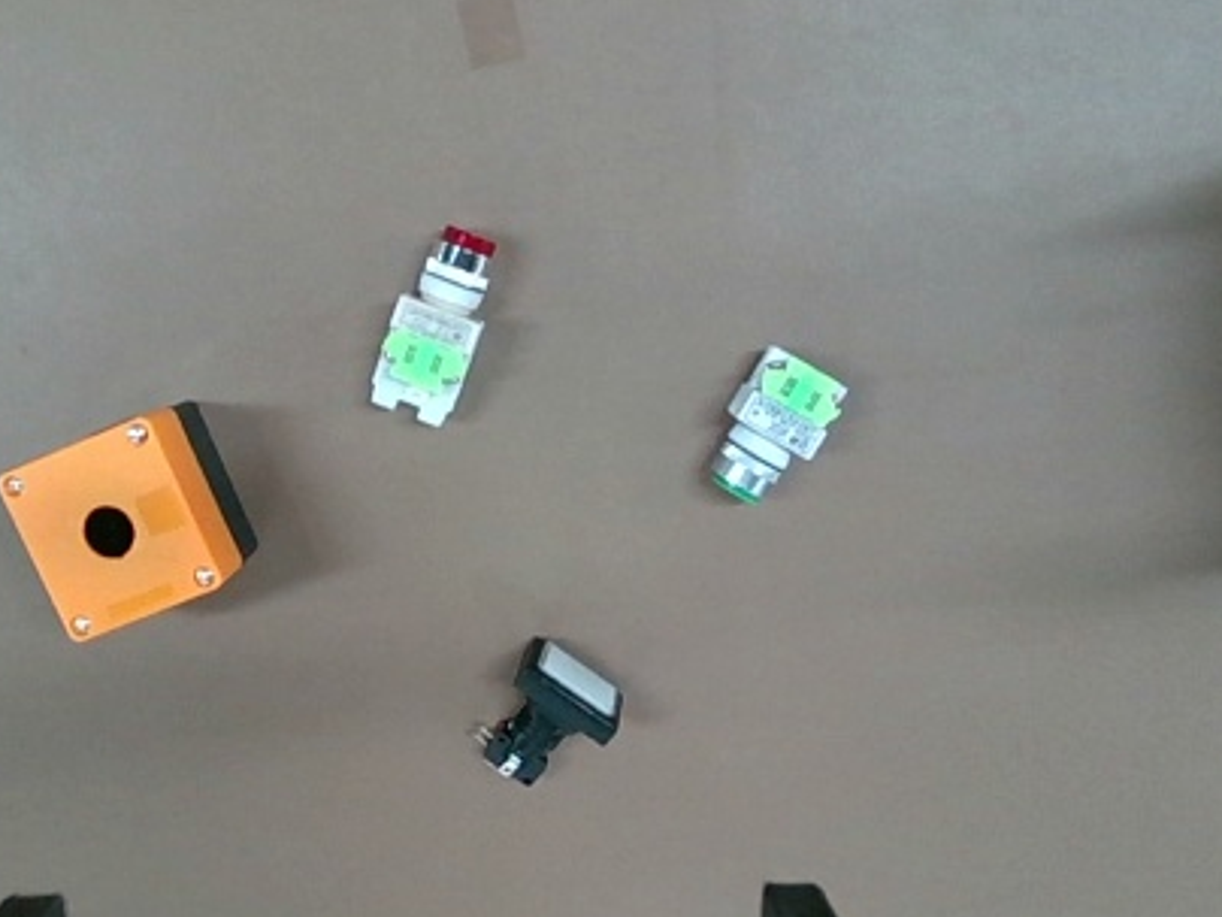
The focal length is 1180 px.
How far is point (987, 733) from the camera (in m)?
0.543
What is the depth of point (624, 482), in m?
0.529
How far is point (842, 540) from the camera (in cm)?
52.9
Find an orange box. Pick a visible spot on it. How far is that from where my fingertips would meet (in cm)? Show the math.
Where the fingertips would meet: at (422, 916), depth ≈ 16.4 cm
Orange box: at (134, 528), depth ≈ 49.0 cm
Ahead = object depth - fingertip depth = 49.0 - 16.4 = 32.6 cm
Right of the fingertips ≈ -14.1 cm
Down from the fingertips ≈ -3.9 cm
Straight-line distance = √(ahead² + right² + down²) = √(32.6² + (-14.1)² + (-3.9)²) = 35.7 cm
